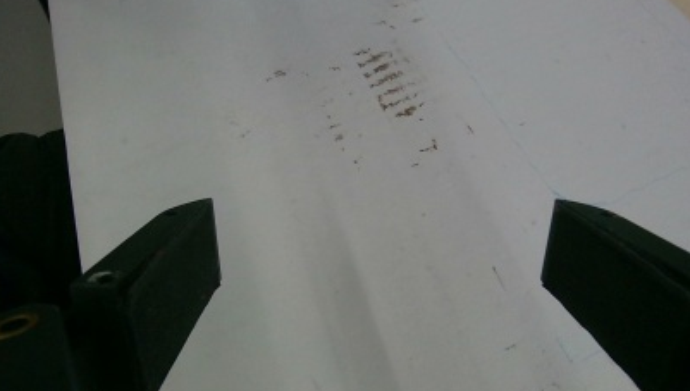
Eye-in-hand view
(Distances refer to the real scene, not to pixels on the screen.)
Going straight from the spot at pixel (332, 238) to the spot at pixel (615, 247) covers 18 centimetres.
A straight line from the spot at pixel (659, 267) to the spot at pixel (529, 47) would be 29 centimetres long.
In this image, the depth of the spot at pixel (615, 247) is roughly 7 centimetres.
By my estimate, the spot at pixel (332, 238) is 24 centimetres from the camera.
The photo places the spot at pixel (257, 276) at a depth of 23 centimetres.
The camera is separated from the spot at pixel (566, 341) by 22 centimetres.
